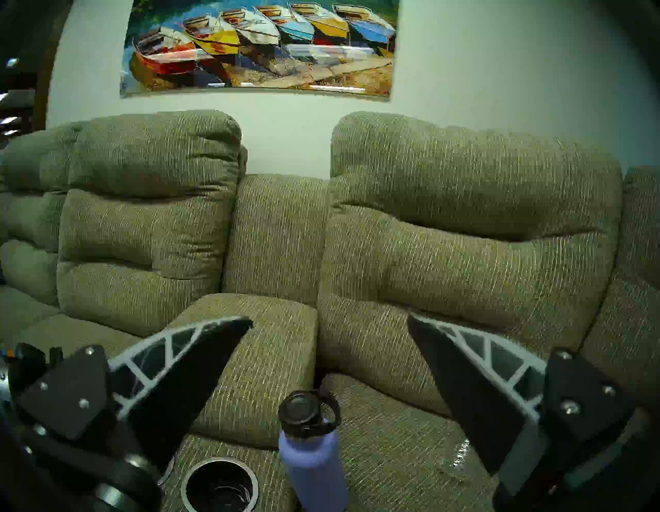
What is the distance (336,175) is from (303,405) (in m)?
0.556

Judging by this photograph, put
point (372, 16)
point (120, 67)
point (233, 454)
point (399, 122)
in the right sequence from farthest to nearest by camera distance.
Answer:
point (120, 67) → point (372, 16) → point (399, 122) → point (233, 454)

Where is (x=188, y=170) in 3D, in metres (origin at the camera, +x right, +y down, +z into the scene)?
(-0.360, -0.211, 0.625)

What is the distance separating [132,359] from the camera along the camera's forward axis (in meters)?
0.064

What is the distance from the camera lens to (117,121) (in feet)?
2.081

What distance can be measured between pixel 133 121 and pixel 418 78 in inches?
37.83

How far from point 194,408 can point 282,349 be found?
40.3 centimetres

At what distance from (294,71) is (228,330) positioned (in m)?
1.056

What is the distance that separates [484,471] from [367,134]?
2.437 ft

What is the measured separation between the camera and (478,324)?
51.0 cm

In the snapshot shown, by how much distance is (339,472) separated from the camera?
0.276m

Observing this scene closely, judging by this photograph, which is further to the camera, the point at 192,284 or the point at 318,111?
the point at 318,111

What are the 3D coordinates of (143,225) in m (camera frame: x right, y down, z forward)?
(-0.501, -0.072, 0.638)

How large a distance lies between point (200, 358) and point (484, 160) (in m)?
0.598

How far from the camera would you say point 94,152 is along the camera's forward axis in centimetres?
61.4

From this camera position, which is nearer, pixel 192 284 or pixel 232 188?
pixel 192 284

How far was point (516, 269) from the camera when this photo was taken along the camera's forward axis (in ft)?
1.516

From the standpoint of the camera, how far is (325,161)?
972 millimetres

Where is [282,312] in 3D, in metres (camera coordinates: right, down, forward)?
(-0.104, 0.142, 0.584)

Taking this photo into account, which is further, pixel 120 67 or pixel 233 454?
pixel 120 67

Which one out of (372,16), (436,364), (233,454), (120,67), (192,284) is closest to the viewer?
(436,364)

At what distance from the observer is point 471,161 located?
0.498 meters

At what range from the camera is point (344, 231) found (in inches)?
24.33
